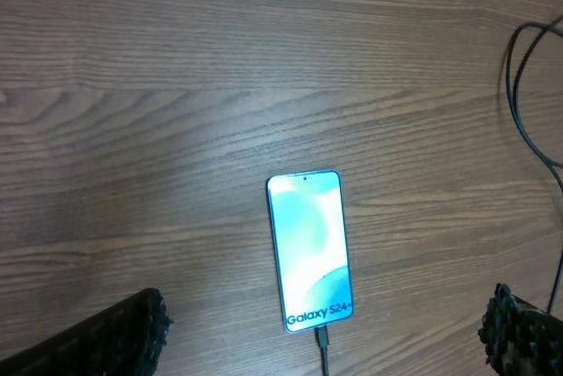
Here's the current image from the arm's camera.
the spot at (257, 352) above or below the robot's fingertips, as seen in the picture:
below
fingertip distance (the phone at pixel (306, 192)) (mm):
246
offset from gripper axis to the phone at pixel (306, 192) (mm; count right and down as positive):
[-25, 80]
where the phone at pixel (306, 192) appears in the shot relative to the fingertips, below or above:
above
